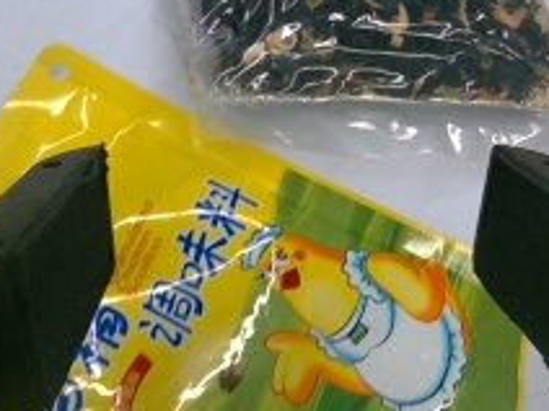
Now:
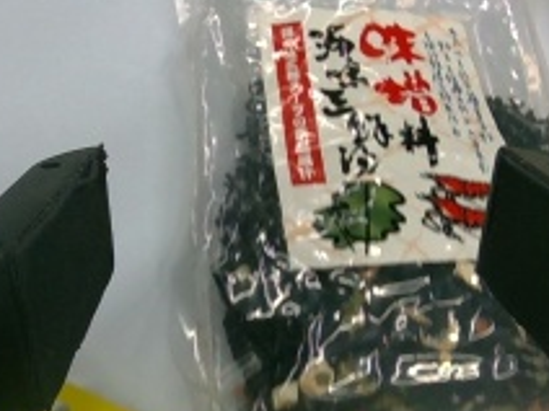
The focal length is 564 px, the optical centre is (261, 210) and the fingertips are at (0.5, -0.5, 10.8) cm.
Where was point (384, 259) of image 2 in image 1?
out of view
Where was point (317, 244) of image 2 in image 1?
out of view
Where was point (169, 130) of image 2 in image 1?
out of view
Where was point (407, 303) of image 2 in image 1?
out of view
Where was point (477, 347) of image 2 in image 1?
[426, 29]
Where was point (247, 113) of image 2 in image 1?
out of view
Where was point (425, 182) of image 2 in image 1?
out of view
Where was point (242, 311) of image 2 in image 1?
out of view
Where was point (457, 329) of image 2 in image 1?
[406, 15]
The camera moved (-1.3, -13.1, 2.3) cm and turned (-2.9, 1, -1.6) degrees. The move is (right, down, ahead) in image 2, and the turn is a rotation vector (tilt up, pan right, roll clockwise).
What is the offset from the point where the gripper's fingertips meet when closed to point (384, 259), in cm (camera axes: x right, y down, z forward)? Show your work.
Match in image 1: out of view, so can't triangulate
Estimated depth ≈ 20.2 cm
Right of the camera = (x − centre x) × depth ÷ focal length = (384 − 261) × 20.2 ÷ 564 = 4.4 cm
Down from the camera = (y − centre y) × depth ÷ focal length = (259 − 210) × 20.2 ÷ 564 = 1.8 cm
Offset = (right, down, depth) − fingertips = (4.4, 1.8, 20.2) − (0.5, -0.5, 10.8) = (3.9, 2.3, 9.4) cm
Between the fingers? no
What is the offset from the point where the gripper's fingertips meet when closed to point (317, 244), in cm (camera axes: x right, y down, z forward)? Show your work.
Match in image 1: out of view, so can't triangulate
Estimated depth ≈ 20.3 cm
Right of the camera = (x − centre x) × depth ÷ focal length = (317 − 261) × 20.3 ÷ 564 = 2.0 cm
Down from the camera = (y − centre y) × depth ÷ focal length = (244 − 210) × 20.3 ÷ 564 = 1.2 cm
Offset = (right, down, depth) − fingertips = (2.0, 1.2, 20.3) − (0.5, -0.5, 10.8) = (1.5, 1.7, 9.5) cm
Between the fingers? no
